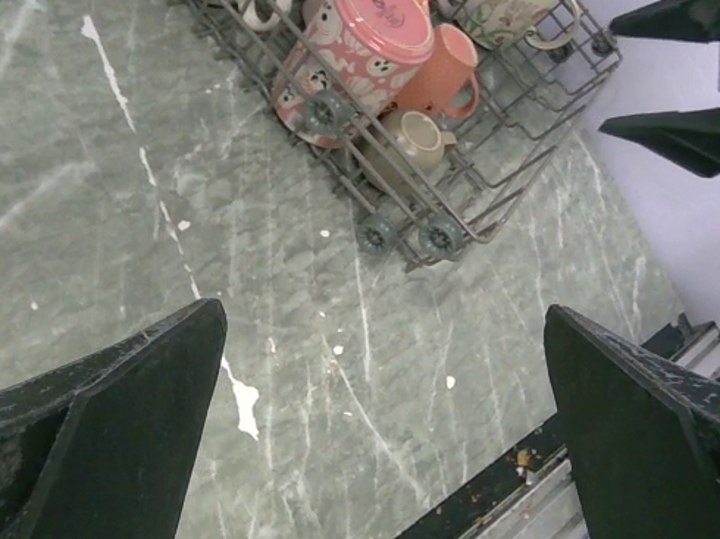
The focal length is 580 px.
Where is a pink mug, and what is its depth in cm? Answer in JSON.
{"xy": [371, 34], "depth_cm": 39.1}
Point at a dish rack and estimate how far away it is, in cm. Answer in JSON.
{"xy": [443, 232], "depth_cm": 40.7}
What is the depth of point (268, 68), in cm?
49.6
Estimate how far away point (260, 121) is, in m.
0.47
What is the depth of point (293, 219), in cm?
45.2
